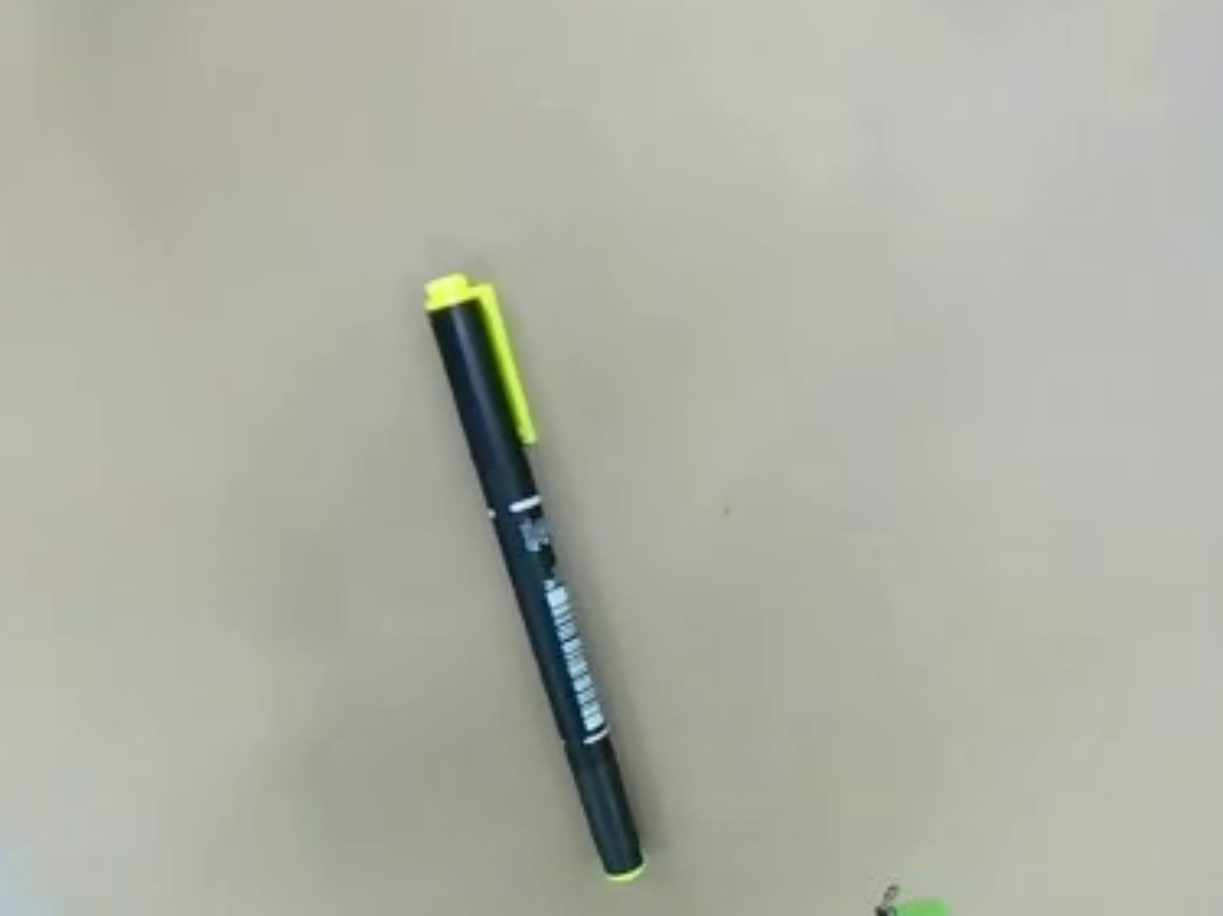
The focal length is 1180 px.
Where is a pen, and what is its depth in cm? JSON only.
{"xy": [539, 575], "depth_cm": 24.3}
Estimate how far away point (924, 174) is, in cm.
21.5
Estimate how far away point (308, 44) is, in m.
0.23
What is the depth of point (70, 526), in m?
0.27
